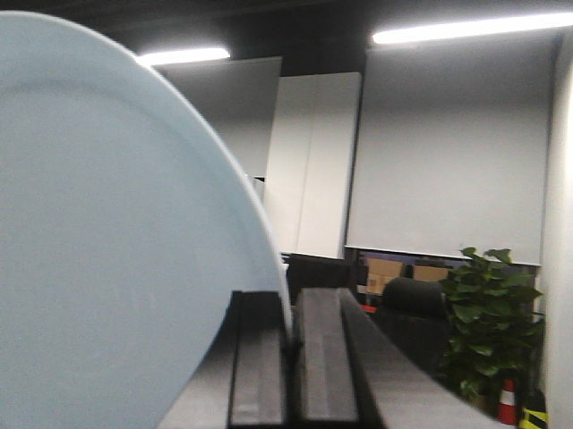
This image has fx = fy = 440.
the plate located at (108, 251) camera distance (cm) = 14.5
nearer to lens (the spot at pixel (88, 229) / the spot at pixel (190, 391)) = spot at pixel (190, 391)
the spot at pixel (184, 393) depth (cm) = 7.2
